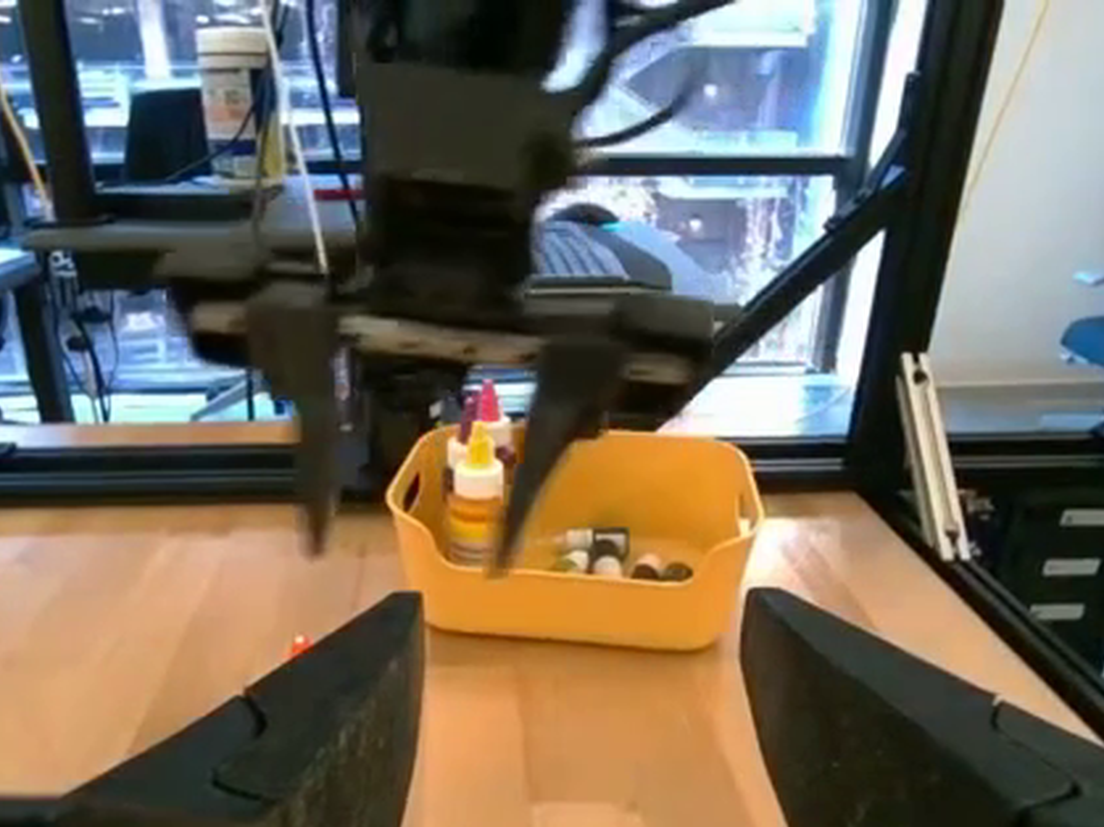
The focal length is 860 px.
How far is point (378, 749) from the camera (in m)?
0.081
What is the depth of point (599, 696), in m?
0.445
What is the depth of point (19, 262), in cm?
181.1
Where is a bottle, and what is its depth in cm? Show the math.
Location: (478, 475)
Edge pixels: (460, 565), (491, 440)
Span in pixels = sqrt((491 - 460)**2 + (565 - 440)**2) = 129 px
True span ~ 7.2 cm
Distance = focal length * true span / span in pixels = 860 * 7.2 / 129 = 48.0 cm
